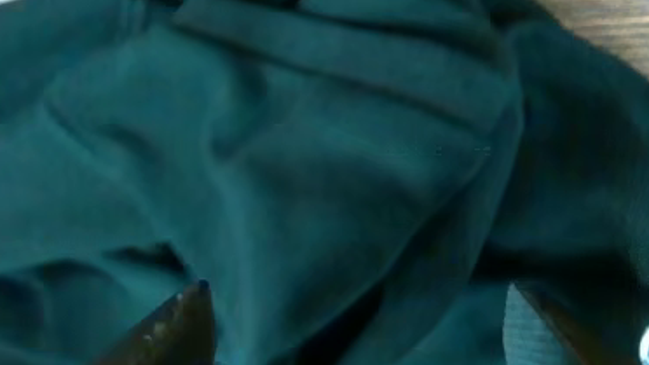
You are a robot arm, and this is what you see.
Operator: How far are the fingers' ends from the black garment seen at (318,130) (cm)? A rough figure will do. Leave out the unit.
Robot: 6
